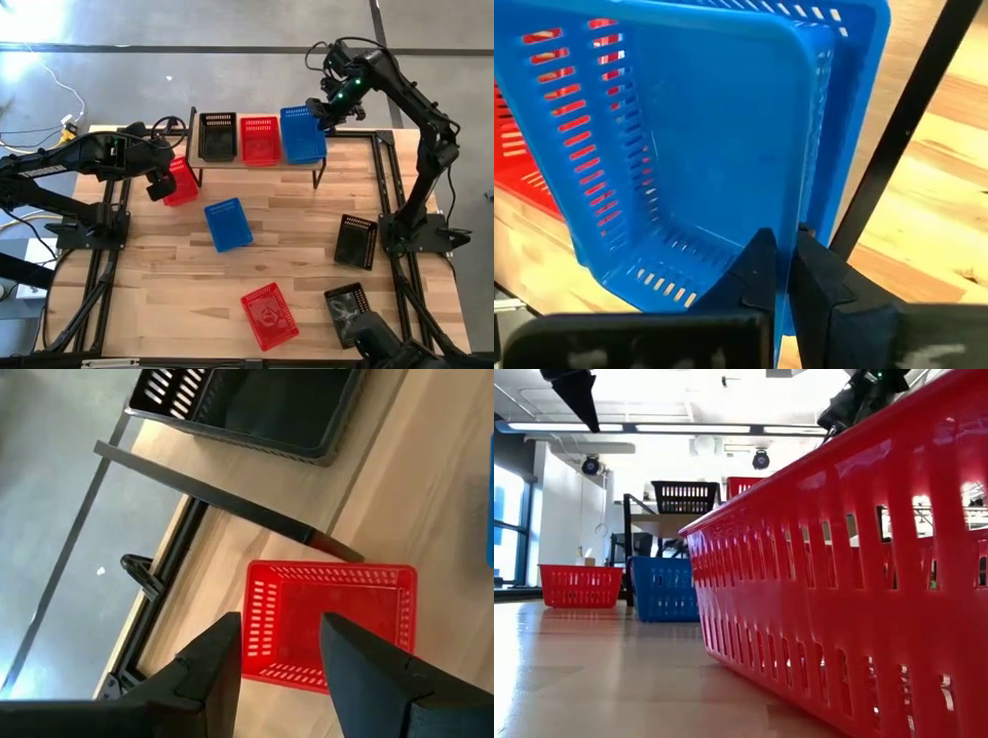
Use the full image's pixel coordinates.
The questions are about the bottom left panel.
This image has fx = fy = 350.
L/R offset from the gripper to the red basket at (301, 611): right: 1.5 inches
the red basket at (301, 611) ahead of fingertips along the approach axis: 9.6 inches
